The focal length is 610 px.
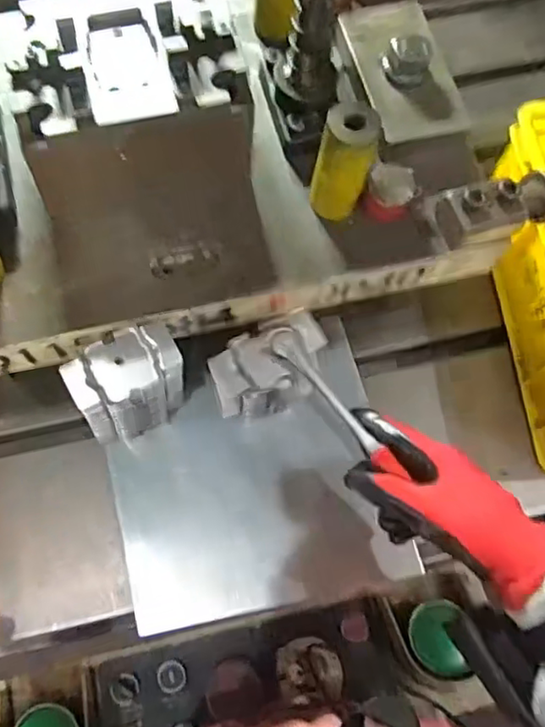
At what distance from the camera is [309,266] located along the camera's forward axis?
52.4 centimetres

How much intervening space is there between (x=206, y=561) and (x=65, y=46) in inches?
17.85

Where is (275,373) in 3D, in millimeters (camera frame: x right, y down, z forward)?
(1, 9, 522)

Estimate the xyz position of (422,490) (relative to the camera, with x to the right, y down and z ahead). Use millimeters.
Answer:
(101, 87, 423)

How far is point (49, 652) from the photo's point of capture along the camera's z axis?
0.68 m

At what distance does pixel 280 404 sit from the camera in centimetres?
60.6

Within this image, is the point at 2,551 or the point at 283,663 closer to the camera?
the point at 2,551

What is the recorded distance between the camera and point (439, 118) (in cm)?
56.2

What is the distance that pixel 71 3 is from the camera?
0.48 metres

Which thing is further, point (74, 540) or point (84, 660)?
point (84, 660)

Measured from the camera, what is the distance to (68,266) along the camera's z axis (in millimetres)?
511

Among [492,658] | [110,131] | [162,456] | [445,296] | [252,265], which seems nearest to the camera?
[492,658]

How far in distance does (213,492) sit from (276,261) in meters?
0.23

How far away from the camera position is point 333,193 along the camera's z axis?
1.655 ft

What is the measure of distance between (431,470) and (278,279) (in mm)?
200

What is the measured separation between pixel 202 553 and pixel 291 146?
0.38 m

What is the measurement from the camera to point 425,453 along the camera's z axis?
1.463ft

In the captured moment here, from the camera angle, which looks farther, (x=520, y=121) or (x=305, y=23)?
(x=520, y=121)

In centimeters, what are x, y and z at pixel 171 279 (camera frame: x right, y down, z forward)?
(-8.8, -7.2, 52.2)

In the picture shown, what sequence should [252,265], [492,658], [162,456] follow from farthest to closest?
[162,456], [252,265], [492,658]

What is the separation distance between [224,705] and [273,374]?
355 mm

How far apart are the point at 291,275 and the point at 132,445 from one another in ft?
0.74

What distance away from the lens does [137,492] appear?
57.3 cm
